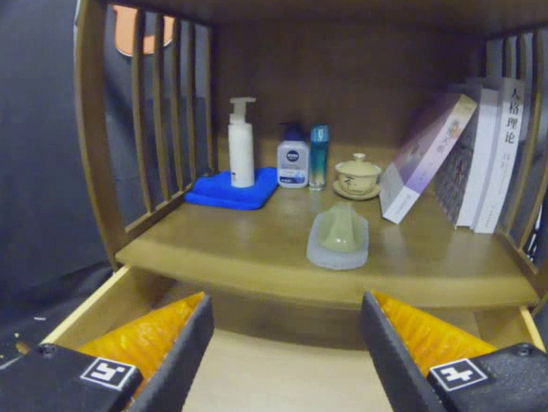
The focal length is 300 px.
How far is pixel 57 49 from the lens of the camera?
28.82 inches

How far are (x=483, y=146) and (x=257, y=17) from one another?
0.441 meters

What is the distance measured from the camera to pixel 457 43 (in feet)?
1.304

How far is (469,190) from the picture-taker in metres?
0.376

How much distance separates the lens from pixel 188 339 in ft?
0.353

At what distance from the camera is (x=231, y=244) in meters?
0.391

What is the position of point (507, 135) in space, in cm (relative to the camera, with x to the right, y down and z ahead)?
(32.4, -10.4, 31.4)

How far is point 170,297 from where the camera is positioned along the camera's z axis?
43.4 cm

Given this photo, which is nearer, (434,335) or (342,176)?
(434,335)

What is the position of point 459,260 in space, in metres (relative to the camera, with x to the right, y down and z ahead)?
(0.236, 0.086, 0.330)

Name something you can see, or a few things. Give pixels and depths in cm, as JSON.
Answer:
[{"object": "blue cloth", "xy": [230, 195], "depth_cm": 49.9}, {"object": "translucent dish", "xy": [338, 236], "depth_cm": 33.0}, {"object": "white pump bottle", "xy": [241, 142], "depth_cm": 51.6}, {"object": "lidded tea cup", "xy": [358, 176], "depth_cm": 49.4}, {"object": "small white-and-blue bottle", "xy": [291, 163], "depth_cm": 55.6}, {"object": "countertop", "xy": [244, 250], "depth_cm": 37.9}]

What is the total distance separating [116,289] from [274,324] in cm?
21.7

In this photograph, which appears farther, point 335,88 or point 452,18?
point 335,88

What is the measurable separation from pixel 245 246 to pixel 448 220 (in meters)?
0.324

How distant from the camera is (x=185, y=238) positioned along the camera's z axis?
39.8cm

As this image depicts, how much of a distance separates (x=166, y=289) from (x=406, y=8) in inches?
23.77

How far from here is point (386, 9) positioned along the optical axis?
327 mm

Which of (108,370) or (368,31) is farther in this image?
(368,31)
